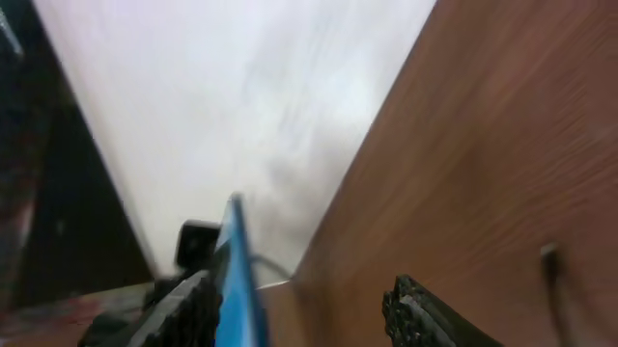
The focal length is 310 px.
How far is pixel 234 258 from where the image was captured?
0.605ft

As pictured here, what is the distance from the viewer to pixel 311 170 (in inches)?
22.18

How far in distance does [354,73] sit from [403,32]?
0.07m

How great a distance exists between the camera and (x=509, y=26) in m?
0.27

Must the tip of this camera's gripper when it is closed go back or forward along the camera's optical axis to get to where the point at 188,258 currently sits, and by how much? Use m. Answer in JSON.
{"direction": "forward", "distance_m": 0.191}

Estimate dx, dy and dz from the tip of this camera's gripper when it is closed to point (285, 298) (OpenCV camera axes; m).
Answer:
(-0.066, 0.363, 0.892)

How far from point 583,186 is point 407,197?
20.4cm

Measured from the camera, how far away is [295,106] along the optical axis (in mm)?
431

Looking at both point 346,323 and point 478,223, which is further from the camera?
point 346,323

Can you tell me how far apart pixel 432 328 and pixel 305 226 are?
0.69 metres

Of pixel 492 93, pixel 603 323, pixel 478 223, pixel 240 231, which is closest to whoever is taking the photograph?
pixel 240 231

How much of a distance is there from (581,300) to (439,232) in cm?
14.5

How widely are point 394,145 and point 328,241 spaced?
316 millimetres

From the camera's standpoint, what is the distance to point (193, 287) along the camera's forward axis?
7.8 cm

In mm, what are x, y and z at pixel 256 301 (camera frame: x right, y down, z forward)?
(-25, 64, 154)

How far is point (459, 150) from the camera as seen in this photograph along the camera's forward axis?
0.33 m

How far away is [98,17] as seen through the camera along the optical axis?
0.28 metres

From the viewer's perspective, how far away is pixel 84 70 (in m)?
0.32

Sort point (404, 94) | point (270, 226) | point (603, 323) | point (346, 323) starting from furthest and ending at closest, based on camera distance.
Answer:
point (270, 226) → point (346, 323) → point (404, 94) → point (603, 323)

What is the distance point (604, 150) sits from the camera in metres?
0.22

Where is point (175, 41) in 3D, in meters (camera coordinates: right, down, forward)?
(-0.133, -0.133, 0.316)

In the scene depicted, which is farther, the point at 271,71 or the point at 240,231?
the point at 271,71

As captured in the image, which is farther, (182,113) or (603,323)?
(182,113)

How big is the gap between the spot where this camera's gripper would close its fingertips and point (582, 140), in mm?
249

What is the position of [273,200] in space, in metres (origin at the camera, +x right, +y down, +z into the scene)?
(-0.064, 0.056, 0.620)

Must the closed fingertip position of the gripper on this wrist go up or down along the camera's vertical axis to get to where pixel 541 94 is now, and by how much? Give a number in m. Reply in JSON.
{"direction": "up", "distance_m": 0.098}

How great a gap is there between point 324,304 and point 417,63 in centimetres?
57.0
